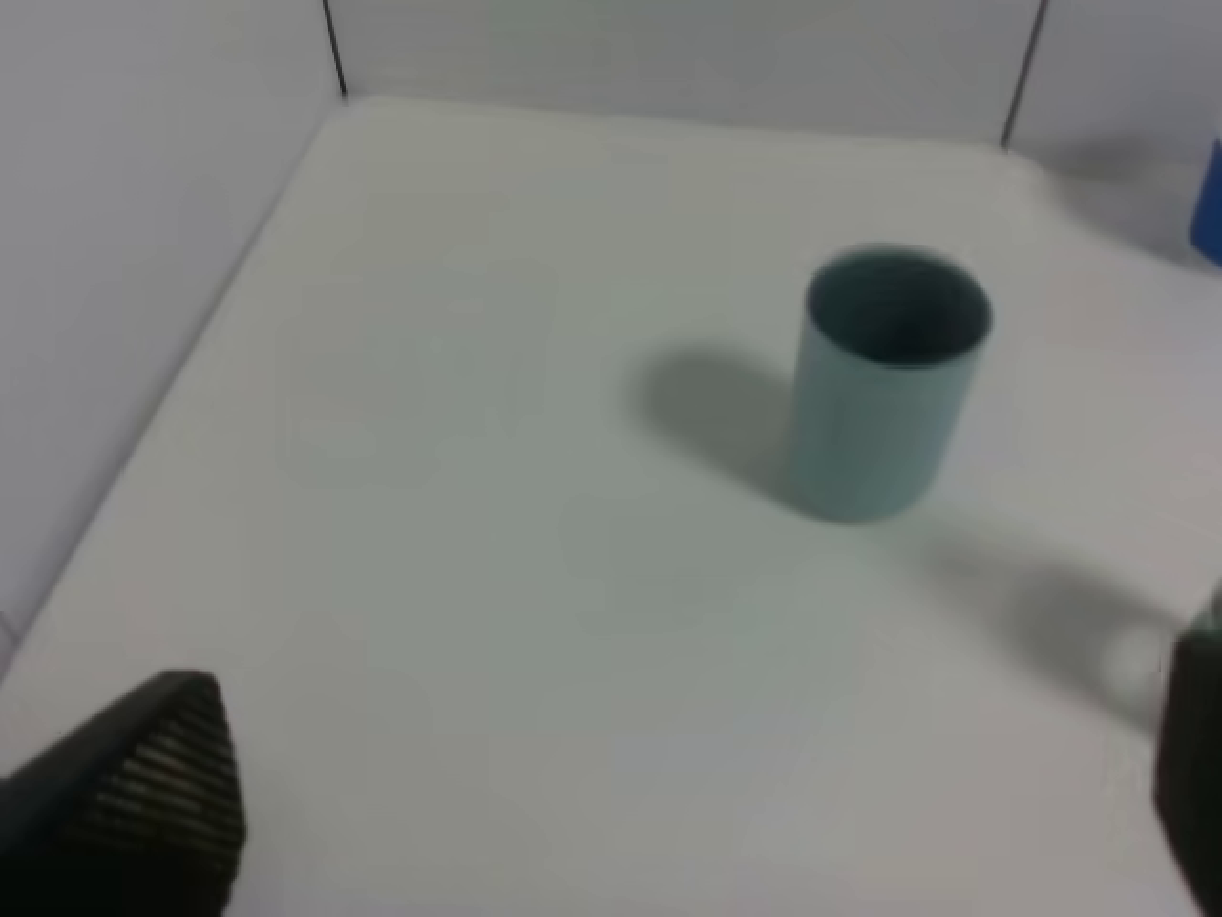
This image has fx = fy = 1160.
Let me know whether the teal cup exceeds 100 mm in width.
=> no
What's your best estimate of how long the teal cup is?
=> approximately 113 mm
